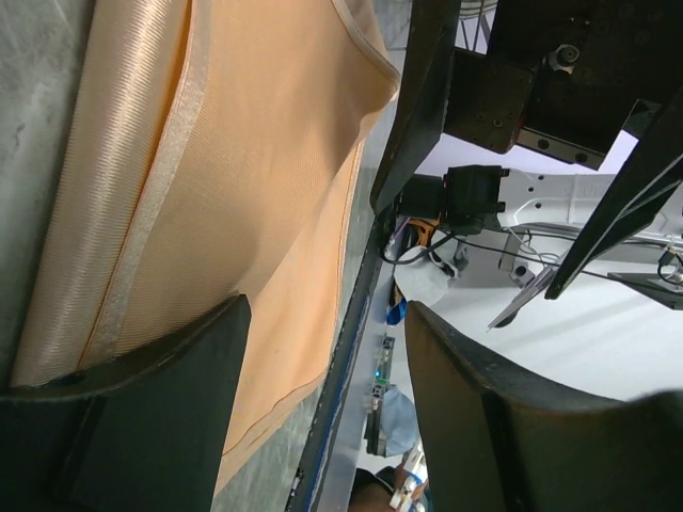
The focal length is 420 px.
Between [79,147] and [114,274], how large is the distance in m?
0.029

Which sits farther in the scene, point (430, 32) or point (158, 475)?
point (430, 32)

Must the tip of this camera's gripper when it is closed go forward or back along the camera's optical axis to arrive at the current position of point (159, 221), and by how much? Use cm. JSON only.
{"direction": "back", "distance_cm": 4.5}

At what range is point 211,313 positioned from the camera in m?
0.124

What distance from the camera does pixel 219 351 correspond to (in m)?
0.119

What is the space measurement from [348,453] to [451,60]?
561mm

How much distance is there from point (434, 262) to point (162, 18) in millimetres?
911

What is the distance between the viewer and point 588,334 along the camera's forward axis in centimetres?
120.6

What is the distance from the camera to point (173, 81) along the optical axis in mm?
92

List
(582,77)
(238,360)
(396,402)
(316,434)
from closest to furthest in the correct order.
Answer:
(238,360)
(582,77)
(316,434)
(396,402)

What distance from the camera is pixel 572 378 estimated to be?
127.1 cm

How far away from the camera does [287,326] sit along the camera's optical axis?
0.716 ft

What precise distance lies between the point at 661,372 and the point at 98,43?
153.7 centimetres

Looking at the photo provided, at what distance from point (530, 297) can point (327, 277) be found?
0.843 meters

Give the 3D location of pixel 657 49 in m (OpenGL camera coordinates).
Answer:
(0.125, 0.082, -0.162)

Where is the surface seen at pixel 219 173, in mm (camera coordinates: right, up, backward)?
(-37, 26, -127)

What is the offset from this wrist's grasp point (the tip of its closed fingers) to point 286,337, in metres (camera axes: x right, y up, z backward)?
(-0.022, -0.024, -0.070)

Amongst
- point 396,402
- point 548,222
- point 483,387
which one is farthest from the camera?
point 396,402

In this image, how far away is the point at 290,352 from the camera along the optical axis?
0.233 metres

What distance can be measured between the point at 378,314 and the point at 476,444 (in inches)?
24.59

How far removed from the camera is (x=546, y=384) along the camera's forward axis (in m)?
0.077

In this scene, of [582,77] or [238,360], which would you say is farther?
[582,77]

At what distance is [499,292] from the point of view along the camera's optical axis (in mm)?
1188

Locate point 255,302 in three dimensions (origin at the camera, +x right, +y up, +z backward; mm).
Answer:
(-35, -18, -171)

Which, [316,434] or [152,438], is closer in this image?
[152,438]

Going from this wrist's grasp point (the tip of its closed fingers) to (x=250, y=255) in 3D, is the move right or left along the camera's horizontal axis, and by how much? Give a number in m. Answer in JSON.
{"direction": "left", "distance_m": 0.028}

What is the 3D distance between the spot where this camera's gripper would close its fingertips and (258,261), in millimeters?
34
